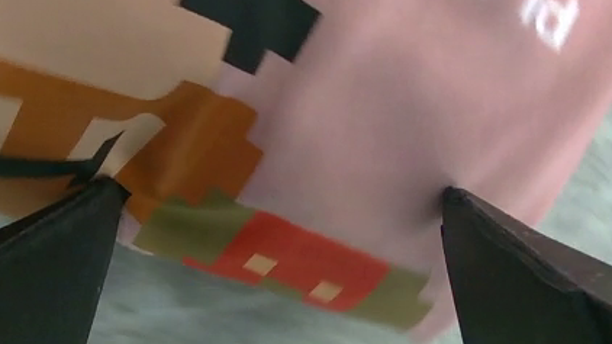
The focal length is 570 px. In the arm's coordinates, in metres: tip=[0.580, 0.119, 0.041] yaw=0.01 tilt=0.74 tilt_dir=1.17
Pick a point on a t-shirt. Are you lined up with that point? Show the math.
T-shirt: at (293, 6)
Going straight down, the gripper lands at: (272, 192)
Offset right in the image ~ 0.005 m
Offset up in the image ~ 0.049 m
Image right, in the arm's axes = (cos(yaw), sin(yaw)) = (cos(0.01), sin(0.01)) = (1.000, 0.010)
Image up, in the arm's axes = (-sin(yaw), cos(yaw)) = (-0.010, 1.000)
Move = offset right * image right + offset up * image up = 0.005 * (1.000, 0.010) + 0.049 * (-0.010, 1.000) = (0.005, 0.049) m
Goal = tip + move = (0.580, 0.119) + (0.005, 0.049) = (0.585, 0.168) m
Distance to move = sqrt(0.005**2 + 0.049**2) = 0.049 m
Lined up (within 0.02 m)? 0.049 >= 0.02, so no
